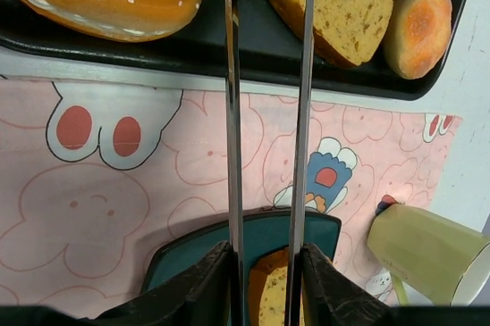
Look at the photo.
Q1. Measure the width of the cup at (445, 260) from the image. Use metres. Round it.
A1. 0.08 metres

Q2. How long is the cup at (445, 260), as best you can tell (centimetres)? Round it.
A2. 13 centimetres

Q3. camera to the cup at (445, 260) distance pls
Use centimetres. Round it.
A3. 31 centimetres

